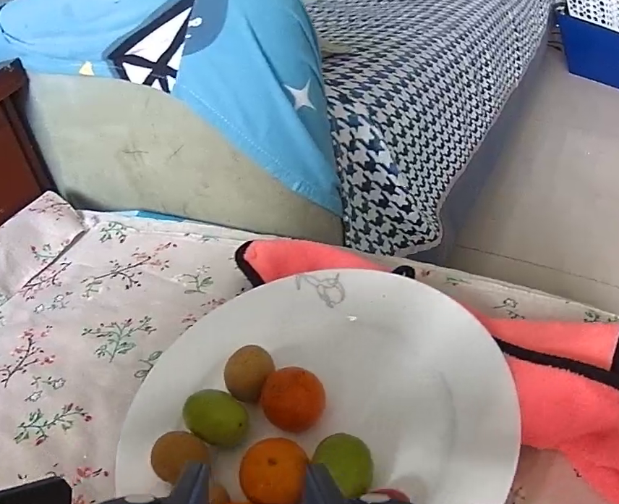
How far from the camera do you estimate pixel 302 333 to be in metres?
0.303

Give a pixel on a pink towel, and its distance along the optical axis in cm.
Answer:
(615, 420), 20.5 cm

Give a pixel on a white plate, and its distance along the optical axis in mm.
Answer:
(412, 340), 278 mm

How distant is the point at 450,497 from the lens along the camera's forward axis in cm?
20.6

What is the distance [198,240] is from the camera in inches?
17.36

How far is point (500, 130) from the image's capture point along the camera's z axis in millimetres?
1016

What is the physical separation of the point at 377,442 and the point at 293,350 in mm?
77

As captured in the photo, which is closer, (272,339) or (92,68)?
(272,339)

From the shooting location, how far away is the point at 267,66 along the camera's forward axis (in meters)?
0.354

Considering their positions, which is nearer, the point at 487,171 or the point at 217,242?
the point at 217,242

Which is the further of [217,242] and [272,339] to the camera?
[217,242]

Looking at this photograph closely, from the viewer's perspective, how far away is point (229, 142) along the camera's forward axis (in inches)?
15.76

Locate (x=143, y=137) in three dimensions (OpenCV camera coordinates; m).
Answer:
(-0.140, -0.102, 0.446)

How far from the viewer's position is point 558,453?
9.30 inches

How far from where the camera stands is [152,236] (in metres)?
0.461

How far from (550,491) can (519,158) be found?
1.017 m

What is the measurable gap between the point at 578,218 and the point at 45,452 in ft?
3.107

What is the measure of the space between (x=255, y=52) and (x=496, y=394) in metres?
0.261

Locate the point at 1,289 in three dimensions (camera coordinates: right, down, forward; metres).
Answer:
(-0.278, 0.025, 0.432)
